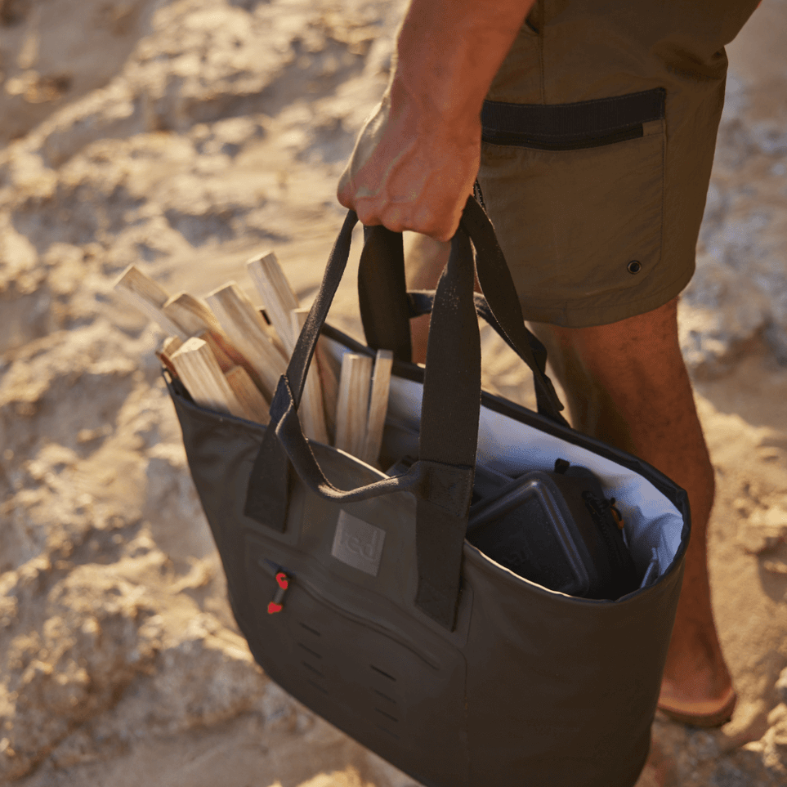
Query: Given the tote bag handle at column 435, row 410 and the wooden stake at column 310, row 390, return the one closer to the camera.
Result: the tote bag handle
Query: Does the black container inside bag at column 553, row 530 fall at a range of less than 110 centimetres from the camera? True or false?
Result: true
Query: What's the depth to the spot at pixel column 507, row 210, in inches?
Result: approx. 25.6 inches
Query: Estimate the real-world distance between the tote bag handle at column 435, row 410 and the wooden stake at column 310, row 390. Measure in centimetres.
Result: approx. 17.8 centimetres
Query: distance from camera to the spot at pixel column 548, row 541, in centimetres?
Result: approx. 62.5 centimetres
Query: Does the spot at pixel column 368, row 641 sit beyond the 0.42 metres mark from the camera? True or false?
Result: true
